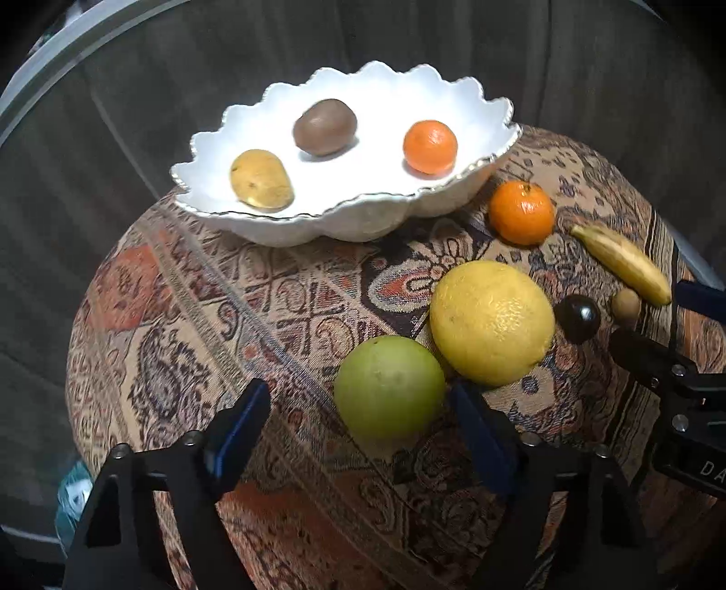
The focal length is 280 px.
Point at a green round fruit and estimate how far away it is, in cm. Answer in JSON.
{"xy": [389, 388], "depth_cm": 9.9}
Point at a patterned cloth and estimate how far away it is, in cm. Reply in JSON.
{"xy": [187, 312], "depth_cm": 17.8}
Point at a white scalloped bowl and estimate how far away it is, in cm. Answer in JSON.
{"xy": [361, 177], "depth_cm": 21.8}
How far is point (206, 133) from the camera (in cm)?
20.8
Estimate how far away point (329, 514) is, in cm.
10.7
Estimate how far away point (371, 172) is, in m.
0.22
